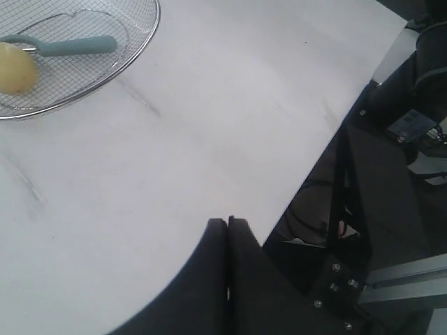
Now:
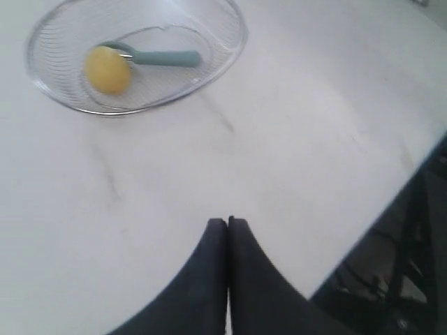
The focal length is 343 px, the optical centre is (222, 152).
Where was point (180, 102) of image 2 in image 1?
[99, 92]
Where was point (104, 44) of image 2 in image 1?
[2, 39]
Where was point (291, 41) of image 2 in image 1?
[209, 14]
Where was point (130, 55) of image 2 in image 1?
[35, 48]
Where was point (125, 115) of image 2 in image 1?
[37, 115]
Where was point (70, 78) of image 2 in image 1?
out of view
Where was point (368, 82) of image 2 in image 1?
[289, 47]
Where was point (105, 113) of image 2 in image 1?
[13, 116]
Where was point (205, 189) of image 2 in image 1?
[138, 178]
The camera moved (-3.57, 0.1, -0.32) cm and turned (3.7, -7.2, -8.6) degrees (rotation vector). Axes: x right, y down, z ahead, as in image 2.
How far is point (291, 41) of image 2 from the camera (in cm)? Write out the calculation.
Same point in image 1: (209, 14)
Lens distortion: small
Corrected for the turn = (209, 14) rotated by (-3.7, 7.2, 8.6) degrees = (271, 41)
Shift in x = 271 - 291 = -20 px
Pixels from centre = 271 - 222 = 49 px
Depth = (focal length · move right - pixels from centre · move ahead) / shift = (343 · (-3.57) - 49 · (-0.32)) / (-20) = (-1224.51 - (-15.68)) / (-20) = -1208.83 / (-20) = 60.4 cm
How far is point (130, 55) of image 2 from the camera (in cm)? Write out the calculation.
Same point in image 1: (35, 48)
Lens distortion: small
Corrected for the turn = (35, 48) rotated by (-3.7, 7.2, 8.6) degrees = (105, 55)
Shift in x = 105 - 130 = -25 px
Pixels from centre = 105 - 222 = -117 px
Depth = (focal length · move right - pixels from centre · move ahead) / shift = (343 · (-3.57) - (-117) · (-0.32)) / (-25) = (-1224.51 - 37.44) / (-25) = -1261.95 / (-25) = 50.5 cm
